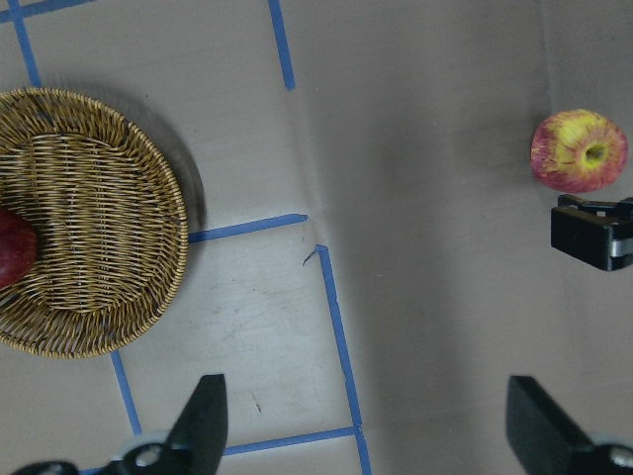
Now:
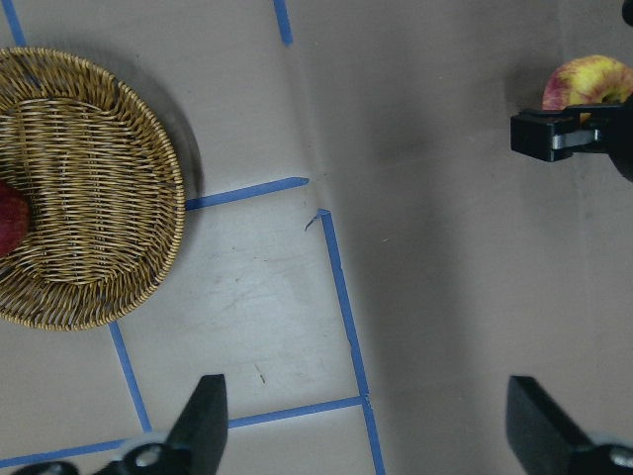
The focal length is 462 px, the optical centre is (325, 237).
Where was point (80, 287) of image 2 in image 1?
[84, 315]
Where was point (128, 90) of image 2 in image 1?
[137, 130]
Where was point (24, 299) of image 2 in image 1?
[29, 326]
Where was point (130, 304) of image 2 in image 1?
[132, 334]
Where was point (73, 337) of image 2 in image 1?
[75, 365]
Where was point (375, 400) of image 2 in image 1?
[368, 430]
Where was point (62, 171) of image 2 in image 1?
[71, 203]
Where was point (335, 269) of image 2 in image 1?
[331, 303]
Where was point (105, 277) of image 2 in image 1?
[108, 306]
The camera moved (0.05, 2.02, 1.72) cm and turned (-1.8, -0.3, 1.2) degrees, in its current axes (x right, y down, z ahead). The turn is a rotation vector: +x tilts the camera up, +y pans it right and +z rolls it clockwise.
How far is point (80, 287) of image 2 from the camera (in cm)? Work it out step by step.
Match in image 1: (84, 315)
Lens distortion: small
Without the rotation = (84, 315) rotated by (1.8, 0.3, -1.2) degrees = (90, 305)
Disparity in y = 305 - 287 = 18 px
Pixels from centre = 305 - 237 = 68 px
Depth = (focal length × move down - pixels from centre × move ahead) / disparity = (462 × 2.02 - 68 × 1.72) / 18 = (933.24 - 116.96) / 18 = 816.28 / 18 = 45.3 cm
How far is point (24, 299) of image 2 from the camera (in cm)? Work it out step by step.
Match in image 1: (29, 326)
Lens distortion: small
Without the rotation = (29, 326) rotated by (1.8, 0.3, -1.2) degrees = (36, 317)
Disparity in y = 317 - 299 = 18 px
Pixels from centre = 317 - 237 = 80 px
Depth = (focal length × move down - pixels from centre × move ahead) / disparity = (462 × 2.02 - 80 × 1.72) / 18 = (933.24 - 137.6) / 18 = 795.64 / 18 = 44.2 cm
